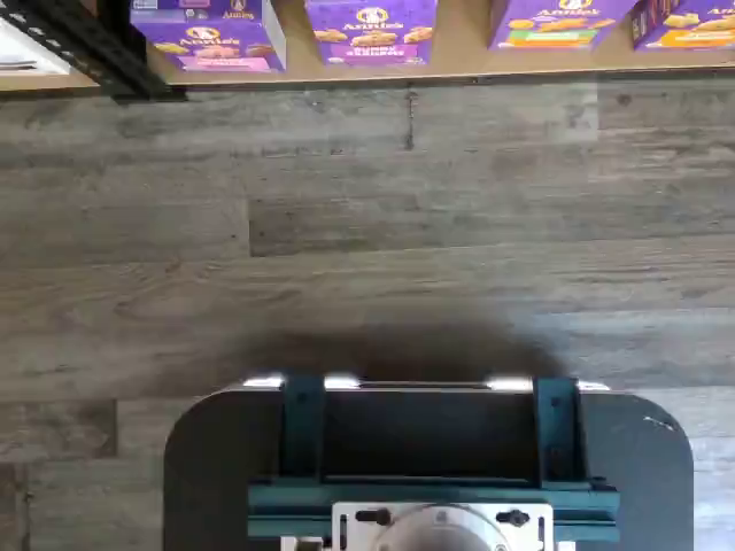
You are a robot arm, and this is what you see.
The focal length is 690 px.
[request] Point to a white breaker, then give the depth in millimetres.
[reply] I can't find the white breaker in this picture.
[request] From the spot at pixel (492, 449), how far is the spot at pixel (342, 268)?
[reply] 421 mm
